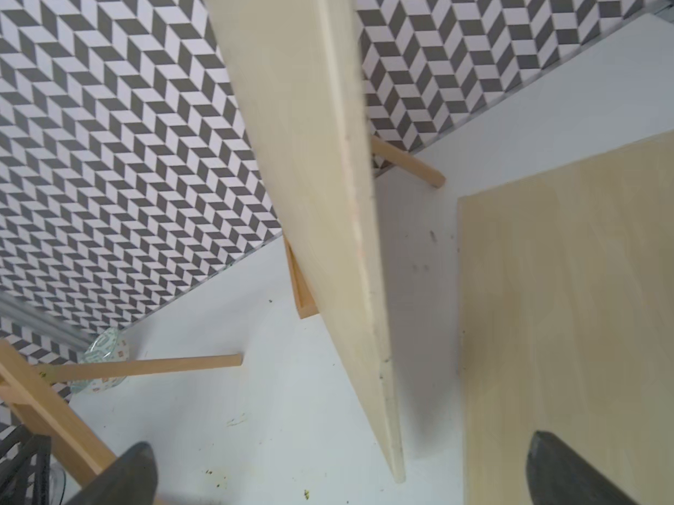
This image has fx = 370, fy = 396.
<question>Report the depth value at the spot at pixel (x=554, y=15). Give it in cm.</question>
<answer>46.8 centimeters</answer>
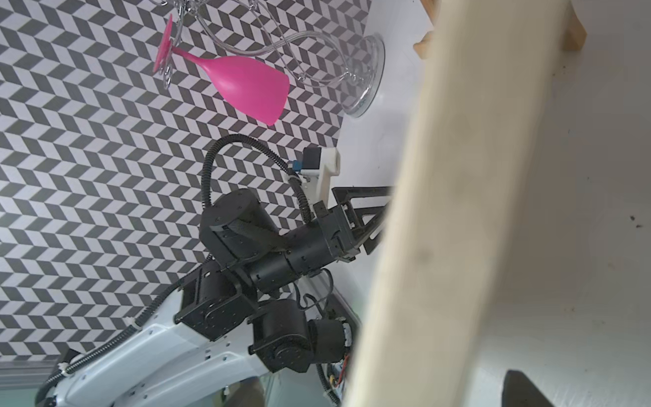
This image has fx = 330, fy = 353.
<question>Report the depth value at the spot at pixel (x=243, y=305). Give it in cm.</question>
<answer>37.4 centimeters</answer>
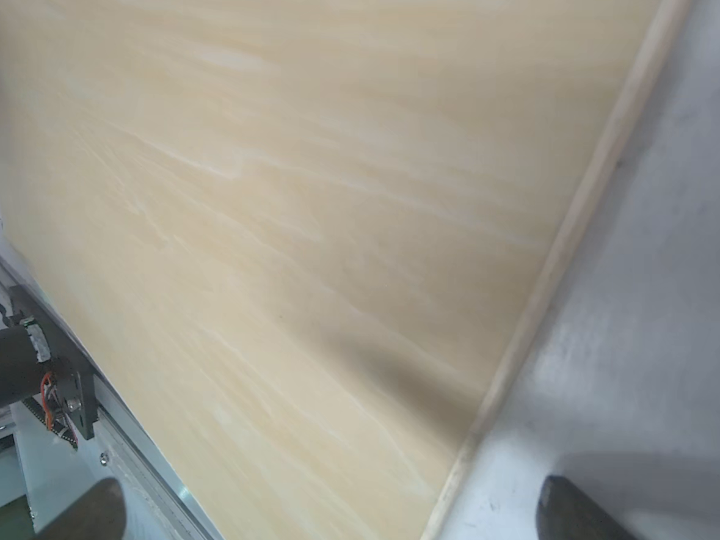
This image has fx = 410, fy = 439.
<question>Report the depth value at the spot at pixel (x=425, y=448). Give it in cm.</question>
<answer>12.0 centimeters</answer>
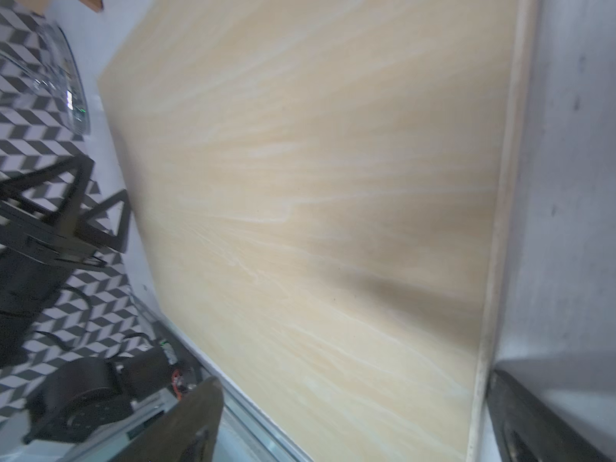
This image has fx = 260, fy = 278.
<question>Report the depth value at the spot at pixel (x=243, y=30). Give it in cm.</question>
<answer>12.5 centimeters</answer>
